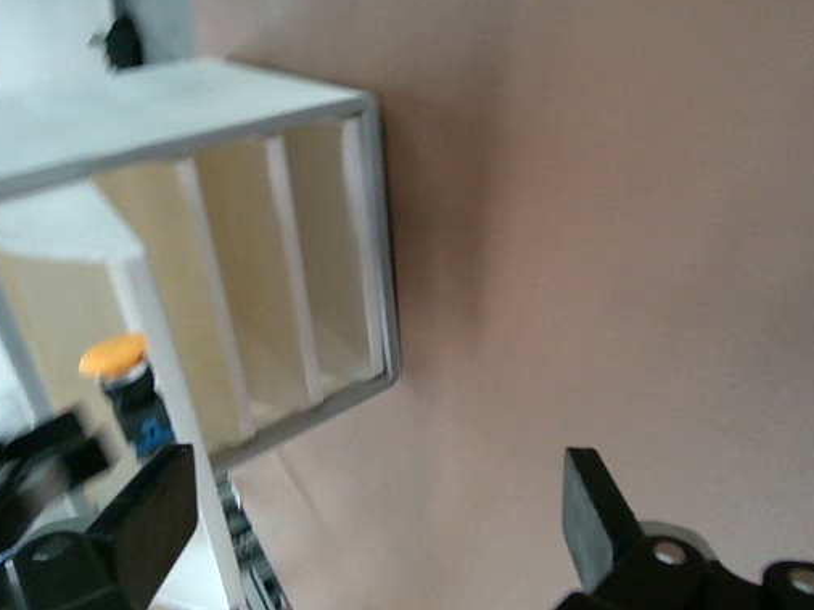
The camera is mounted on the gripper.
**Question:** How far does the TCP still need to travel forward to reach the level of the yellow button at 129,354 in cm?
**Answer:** 15.6 centimetres

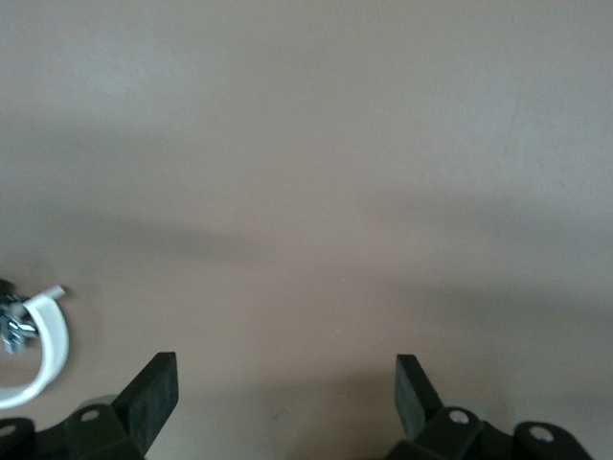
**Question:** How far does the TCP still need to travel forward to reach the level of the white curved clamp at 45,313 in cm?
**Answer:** 20.2 centimetres

